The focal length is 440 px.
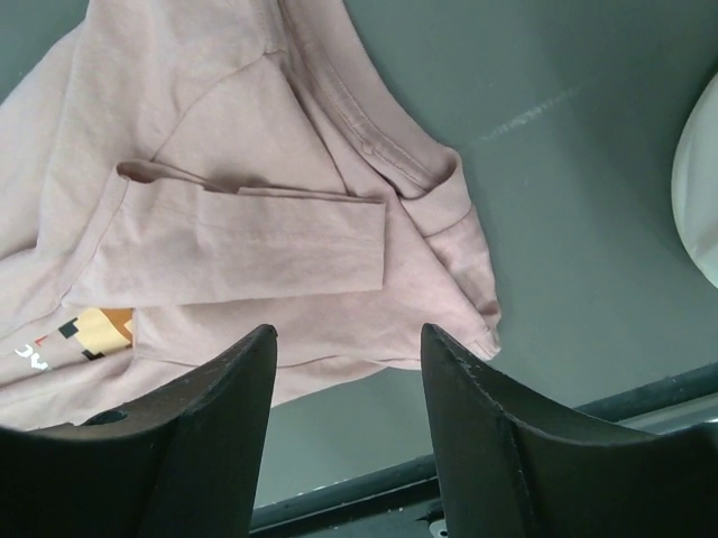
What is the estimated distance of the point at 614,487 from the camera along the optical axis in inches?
1.80

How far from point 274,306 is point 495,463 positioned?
0.204m

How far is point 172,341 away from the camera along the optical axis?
276 mm

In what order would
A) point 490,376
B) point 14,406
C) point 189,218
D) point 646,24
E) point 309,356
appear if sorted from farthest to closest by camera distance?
1. point 14,406
2. point 309,356
3. point 189,218
4. point 646,24
5. point 490,376

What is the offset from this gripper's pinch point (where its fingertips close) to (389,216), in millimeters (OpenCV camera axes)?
(20, -49, 79)

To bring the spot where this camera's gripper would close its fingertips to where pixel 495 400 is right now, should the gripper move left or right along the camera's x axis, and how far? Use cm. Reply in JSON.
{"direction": "right", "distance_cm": 3.0}

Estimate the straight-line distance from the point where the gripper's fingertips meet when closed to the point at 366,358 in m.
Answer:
0.117

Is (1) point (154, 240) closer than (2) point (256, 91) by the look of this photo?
No

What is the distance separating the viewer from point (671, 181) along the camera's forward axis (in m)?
0.210

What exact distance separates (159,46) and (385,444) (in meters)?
0.280

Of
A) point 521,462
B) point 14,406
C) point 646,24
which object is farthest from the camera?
point 14,406

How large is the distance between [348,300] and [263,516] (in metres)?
0.243

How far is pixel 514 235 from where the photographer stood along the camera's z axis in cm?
23.9

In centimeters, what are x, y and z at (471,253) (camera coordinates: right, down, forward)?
(5.9, -1.0, 23.0)

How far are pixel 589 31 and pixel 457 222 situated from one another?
0.103 meters

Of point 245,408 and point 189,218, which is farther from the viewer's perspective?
point 189,218

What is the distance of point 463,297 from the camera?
232mm

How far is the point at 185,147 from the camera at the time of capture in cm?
22.9

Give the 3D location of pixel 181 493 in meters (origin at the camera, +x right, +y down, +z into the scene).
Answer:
(-0.027, 0.034, 0.067)

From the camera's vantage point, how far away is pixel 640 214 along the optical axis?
22.5 cm

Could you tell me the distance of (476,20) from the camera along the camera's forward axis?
0.202m

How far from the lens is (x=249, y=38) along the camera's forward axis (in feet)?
0.615

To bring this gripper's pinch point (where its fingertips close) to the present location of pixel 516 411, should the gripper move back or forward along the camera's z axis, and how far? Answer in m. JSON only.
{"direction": "back", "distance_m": 0.072}

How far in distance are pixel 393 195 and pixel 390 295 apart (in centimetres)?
5.6

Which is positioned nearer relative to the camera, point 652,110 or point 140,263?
point 652,110

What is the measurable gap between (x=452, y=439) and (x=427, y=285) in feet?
0.447

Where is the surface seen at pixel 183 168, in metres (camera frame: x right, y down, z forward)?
(-0.095, -0.057, 0.238)
